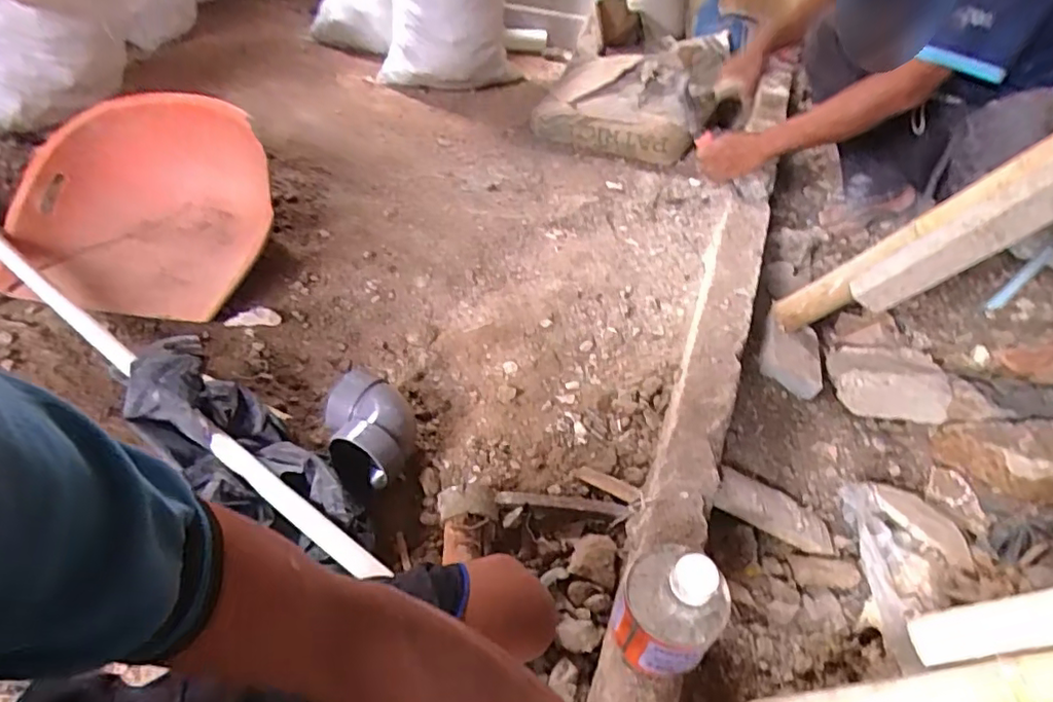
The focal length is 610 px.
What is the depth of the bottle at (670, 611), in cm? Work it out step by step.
Edge pixels: (670, 544), (670, 677)
Real size: about 12.8 cm
Size in the image = 677 - 544 = 133 px
Depth = focal length * real size / size in the image = 610 * 12.8 / 133 = 58.7 cm
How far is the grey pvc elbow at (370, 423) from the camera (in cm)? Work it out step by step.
Edge pixels: (358, 369), (358, 493)
Real size: about 16.5 cm
Size in the image = 493 - 369 = 124 px
Depth = focal length * real size / size in the image = 610 * 16.5 / 124 = 81.2 cm
